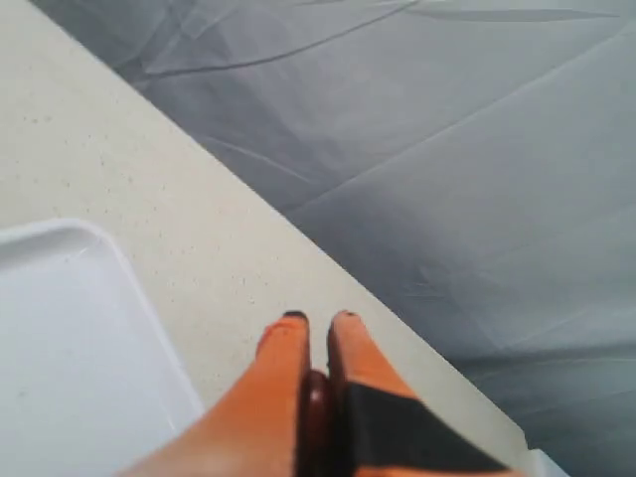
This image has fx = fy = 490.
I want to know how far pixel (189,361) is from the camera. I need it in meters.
0.309 m
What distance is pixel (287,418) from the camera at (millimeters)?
73 mm
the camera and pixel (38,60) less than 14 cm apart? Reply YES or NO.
NO
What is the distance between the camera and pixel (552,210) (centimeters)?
62.0 cm
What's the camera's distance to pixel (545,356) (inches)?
33.0 in
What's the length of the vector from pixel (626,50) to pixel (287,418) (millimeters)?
540 mm
